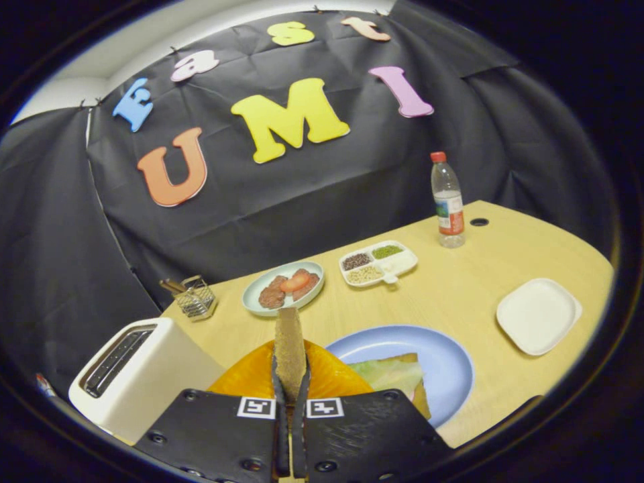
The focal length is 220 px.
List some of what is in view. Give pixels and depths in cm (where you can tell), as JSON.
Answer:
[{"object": "bread slice", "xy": [416, 389], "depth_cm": 14.4}, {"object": "white toaster", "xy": [141, 376]}, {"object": "red cap", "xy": [439, 157], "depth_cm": 35.5}, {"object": "wooden table", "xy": [466, 288], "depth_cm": 29.0}, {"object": "white square tray", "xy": [537, 315]}, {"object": "small wire basket", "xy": [194, 296]}]

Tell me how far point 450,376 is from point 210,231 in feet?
2.687

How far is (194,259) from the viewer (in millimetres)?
739

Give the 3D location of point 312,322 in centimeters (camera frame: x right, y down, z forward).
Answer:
(-1.3, 15.8, 34.6)

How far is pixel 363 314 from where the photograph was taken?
32.7 centimetres

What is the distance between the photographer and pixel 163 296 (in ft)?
2.461

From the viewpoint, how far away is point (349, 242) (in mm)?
772

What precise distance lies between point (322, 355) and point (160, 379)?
0.146 meters

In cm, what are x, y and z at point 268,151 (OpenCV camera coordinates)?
(-17.7, -35.9, 67.4)

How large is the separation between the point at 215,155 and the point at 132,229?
496mm

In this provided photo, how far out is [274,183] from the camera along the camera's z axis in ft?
2.306

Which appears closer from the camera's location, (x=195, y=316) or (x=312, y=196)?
(x=195, y=316)

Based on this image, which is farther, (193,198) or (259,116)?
(193,198)

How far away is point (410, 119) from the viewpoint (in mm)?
623

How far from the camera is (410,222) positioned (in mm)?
761

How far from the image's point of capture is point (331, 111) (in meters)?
0.630

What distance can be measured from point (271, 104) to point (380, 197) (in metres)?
0.554

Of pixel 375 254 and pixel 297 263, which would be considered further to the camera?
pixel 297 263
